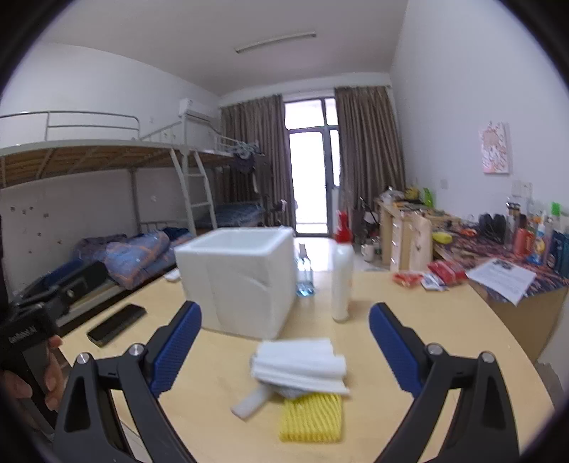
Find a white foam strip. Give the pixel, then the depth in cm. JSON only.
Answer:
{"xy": [249, 404], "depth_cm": 21.4}

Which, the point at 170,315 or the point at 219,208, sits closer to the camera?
the point at 170,315

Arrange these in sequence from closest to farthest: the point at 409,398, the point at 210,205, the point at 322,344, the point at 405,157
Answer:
the point at 409,398 < the point at 322,344 < the point at 210,205 < the point at 405,157

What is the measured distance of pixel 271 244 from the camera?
340 millimetres

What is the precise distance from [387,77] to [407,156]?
164.7cm

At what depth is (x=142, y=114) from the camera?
2131 millimetres

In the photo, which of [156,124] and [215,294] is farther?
[156,124]

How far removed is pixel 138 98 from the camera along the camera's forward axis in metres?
1.982

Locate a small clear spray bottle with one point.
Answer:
[304, 274]

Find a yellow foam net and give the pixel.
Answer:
[311, 416]

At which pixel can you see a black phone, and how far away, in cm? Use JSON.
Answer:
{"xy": [117, 324], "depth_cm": 34.7}

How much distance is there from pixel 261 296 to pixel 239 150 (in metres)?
3.052

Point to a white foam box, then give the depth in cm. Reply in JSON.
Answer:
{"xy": [238, 281], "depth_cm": 32.4}

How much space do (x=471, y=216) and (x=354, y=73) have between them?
3470mm

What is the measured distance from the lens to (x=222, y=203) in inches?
166.45

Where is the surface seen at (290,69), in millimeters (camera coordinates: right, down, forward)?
(94, -3015, 2941)

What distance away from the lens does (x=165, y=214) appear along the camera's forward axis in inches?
111.81

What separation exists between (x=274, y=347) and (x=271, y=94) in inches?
171.44

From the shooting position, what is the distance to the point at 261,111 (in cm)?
356.9

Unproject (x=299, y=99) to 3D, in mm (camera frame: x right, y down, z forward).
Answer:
(272, -2650, 3422)

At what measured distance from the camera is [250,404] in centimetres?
21.4

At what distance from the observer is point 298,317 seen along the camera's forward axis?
415 millimetres
